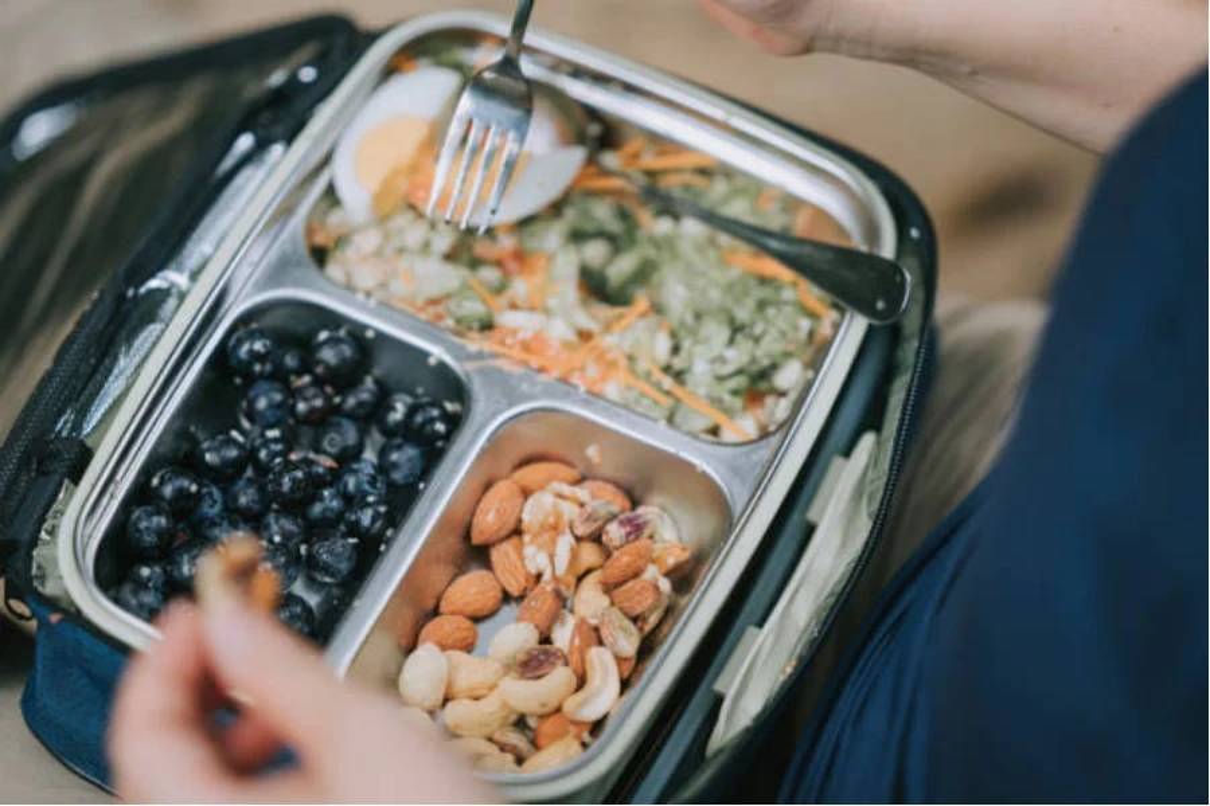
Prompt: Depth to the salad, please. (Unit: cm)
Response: 56.4 centimetres

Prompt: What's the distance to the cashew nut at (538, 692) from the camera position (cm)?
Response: 49.7 centimetres

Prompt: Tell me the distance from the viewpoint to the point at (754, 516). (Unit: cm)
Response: 49.9 centimetres

